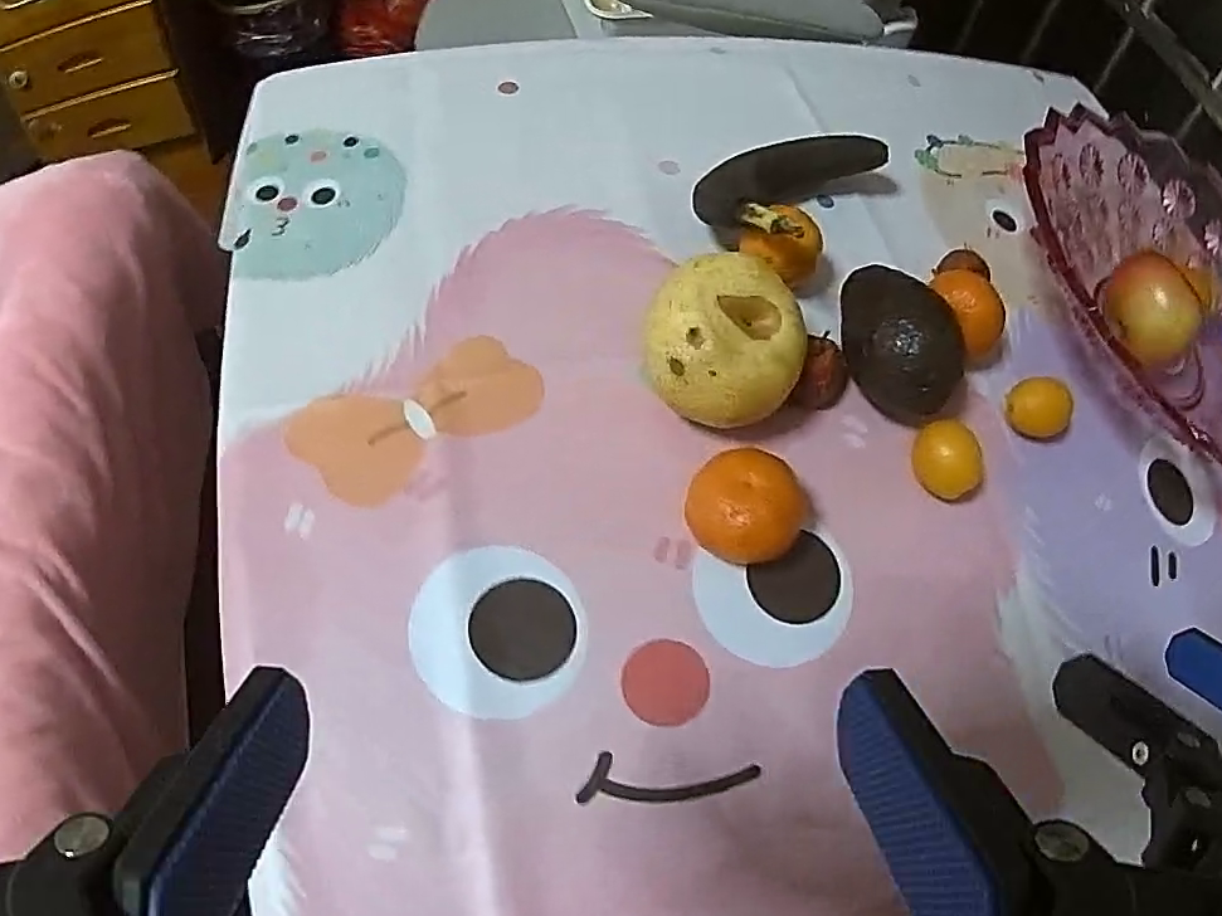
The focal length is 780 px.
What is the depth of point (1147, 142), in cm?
37.8
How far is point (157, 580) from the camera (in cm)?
55.4
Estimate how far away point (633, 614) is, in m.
0.299
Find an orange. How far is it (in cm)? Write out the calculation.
Pixel: (746, 510)
Opposite edges: (694, 474), (797, 538)
Apparent size = sqrt((797 - 694)^2 + (538 - 474)^2) = 121 px
Actual size: about 4.7 cm
Distance from the camera = focal length * actual size / apparent size = 780 * 4.7 / 121 = 30.3 cm
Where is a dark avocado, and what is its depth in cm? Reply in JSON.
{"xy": [900, 334], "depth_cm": 30.6}
